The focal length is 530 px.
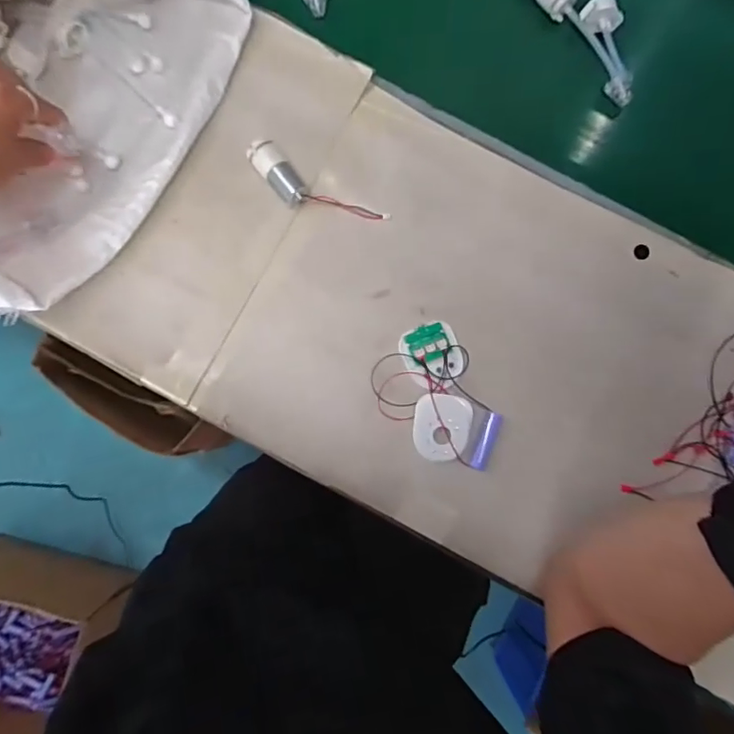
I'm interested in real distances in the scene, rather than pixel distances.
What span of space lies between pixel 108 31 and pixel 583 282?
1.602 feet

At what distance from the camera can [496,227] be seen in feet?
1.554

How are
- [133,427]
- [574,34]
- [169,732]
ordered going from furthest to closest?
1. [133,427]
2. [574,34]
3. [169,732]

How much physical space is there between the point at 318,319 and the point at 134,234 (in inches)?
7.11

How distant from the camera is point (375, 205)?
47.7 cm

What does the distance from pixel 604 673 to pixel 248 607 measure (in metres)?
0.282

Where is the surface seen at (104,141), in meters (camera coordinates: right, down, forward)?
(-0.239, -0.205, 0.478)

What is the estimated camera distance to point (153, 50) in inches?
19.10

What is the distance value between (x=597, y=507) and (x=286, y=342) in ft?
0.989

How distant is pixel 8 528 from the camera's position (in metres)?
1.272

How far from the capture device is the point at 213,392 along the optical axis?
0.458 meters

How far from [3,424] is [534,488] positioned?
1.298 metres

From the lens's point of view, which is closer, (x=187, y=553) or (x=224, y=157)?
(x=224, y=157)

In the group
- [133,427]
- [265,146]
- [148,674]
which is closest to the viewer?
[148,674]

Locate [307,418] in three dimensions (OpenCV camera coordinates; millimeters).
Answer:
(-51, 44, 452)

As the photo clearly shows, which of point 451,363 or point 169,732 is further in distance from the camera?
point 451,363

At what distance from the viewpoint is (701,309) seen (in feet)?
1.524

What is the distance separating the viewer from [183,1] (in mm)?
486

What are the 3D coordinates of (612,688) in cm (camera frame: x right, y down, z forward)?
(15.3, 20.2, 32.9)

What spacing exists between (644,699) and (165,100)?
59.3cm

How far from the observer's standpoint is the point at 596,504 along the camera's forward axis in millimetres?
447

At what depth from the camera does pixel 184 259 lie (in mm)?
473

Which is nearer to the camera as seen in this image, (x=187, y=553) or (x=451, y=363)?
(x=451, y=363)
